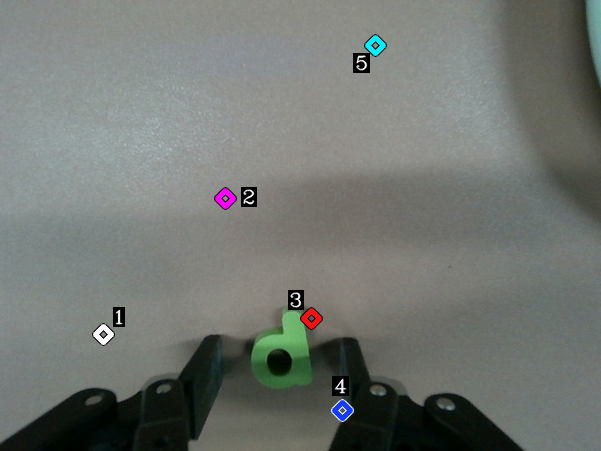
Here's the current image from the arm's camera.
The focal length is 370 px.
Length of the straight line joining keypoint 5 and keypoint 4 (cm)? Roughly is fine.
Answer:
15
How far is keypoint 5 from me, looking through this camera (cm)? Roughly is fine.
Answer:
13
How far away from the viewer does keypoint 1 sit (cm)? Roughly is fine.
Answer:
15
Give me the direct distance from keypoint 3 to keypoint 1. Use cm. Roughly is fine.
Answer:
9
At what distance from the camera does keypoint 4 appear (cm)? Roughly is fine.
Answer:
16
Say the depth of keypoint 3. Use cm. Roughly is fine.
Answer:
15
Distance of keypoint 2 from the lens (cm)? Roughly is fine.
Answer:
14
